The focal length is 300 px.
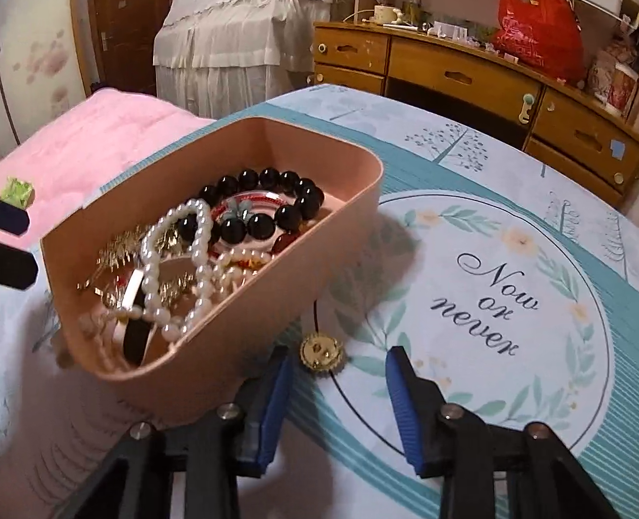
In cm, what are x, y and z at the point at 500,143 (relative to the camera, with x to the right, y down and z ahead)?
(21.0, -14.1, 29.1)

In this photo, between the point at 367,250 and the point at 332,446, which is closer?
the point at 332,446

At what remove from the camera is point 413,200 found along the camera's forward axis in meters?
0.206

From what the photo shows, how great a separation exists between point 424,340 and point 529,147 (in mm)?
830

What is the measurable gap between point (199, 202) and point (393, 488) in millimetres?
167

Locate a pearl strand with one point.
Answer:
(195, 251)

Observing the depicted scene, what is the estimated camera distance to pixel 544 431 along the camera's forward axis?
5.6 cm

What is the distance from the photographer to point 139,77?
2.264 metres

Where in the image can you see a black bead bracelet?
(289, 217)

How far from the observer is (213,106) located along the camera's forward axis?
55.07 inches

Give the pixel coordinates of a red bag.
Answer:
(535, 30)

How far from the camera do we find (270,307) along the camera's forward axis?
0.382 ft

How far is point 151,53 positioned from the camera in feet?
7.203

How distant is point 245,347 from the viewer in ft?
0.379

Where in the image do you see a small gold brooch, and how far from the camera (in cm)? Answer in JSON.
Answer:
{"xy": [322, 351], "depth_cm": 12.7}

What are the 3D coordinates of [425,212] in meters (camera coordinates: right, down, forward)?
(0.072, -0.032, 0.196)

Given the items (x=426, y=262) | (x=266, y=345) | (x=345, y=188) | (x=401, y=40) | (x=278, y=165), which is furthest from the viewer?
(x=401, y=40)

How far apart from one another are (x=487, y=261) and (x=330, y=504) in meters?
0.159

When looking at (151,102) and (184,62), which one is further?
(184,62)

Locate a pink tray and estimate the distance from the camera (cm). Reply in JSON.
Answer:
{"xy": [259, 330], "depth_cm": 11.9}

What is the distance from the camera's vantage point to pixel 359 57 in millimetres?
869
